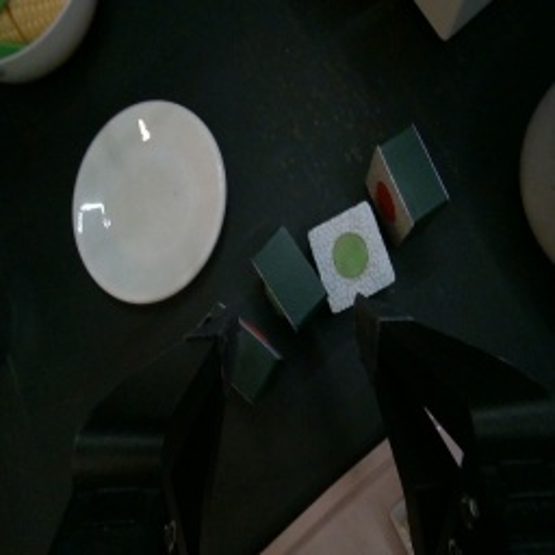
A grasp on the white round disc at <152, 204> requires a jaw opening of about 10 cm.
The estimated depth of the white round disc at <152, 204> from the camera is 21 cm.
